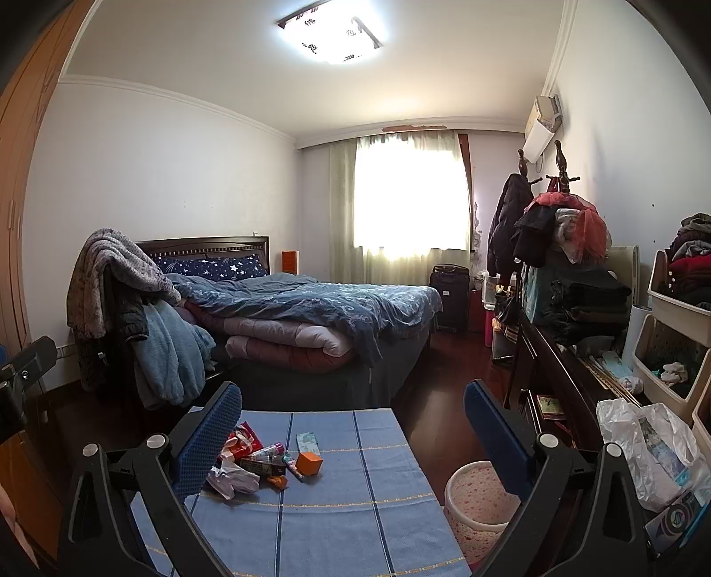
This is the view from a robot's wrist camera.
Is the spot at pixel (365,200) nearer to the point the photo was taken from than the spot at pixel (492,91)? True or false? False
The spot at pixel (280,136) farther than the spot at pixel (315,81) by? Give it in metres. Digits only. 1.27
How far is the spot at pixel (155,162) from me, looking through this camera? Give it in metres. Digits only. 1.75
What's the camera's distance to the spot at pixel (322,78)? Give it in metres. Digits only. 1.89
